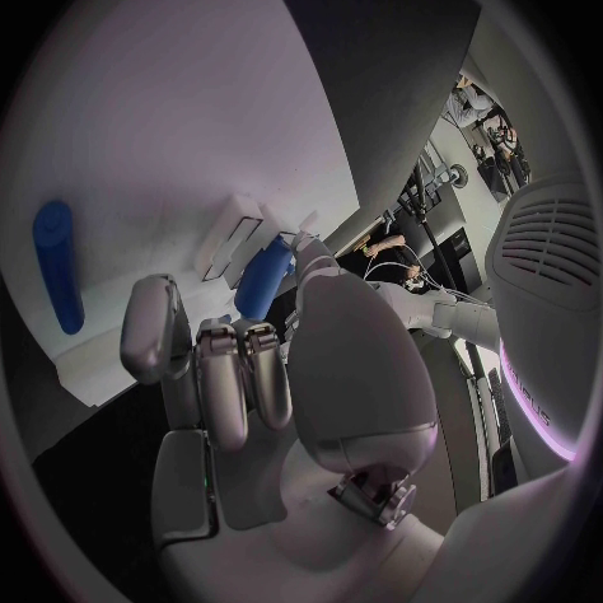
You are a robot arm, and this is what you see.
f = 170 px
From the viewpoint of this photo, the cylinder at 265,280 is 0.13 metres away.
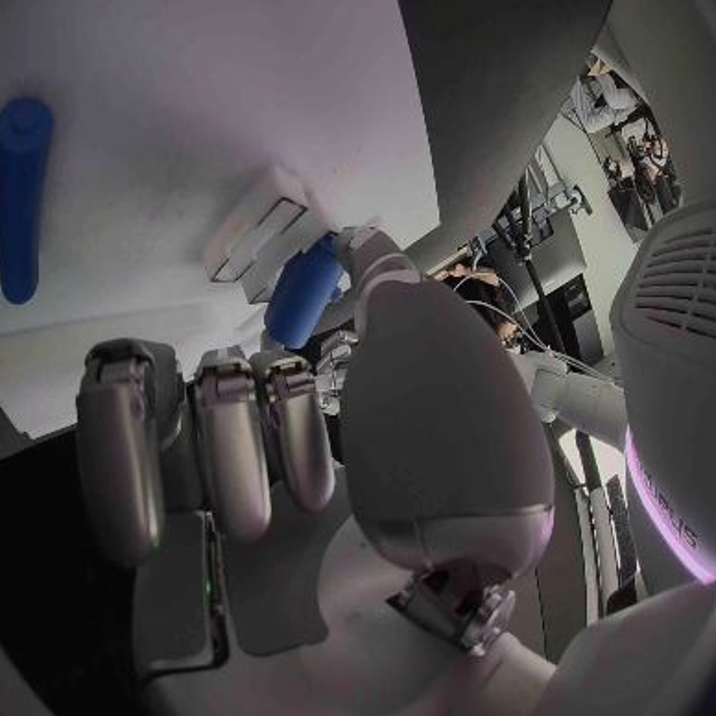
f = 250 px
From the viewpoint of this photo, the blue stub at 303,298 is 0.13 metres away.
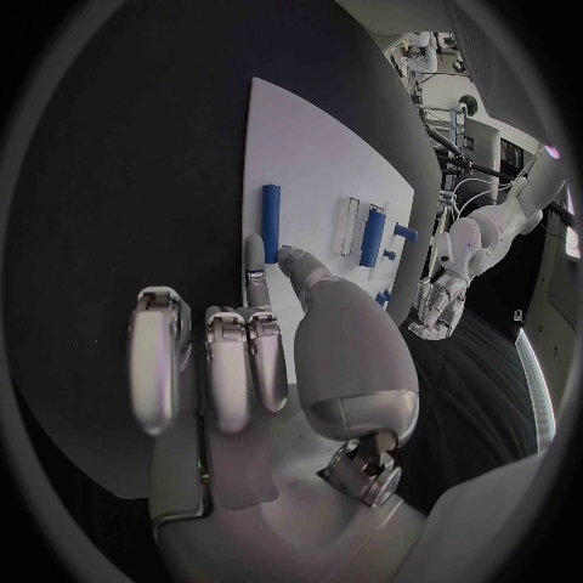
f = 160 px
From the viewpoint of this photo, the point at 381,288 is 0.31 metres away.
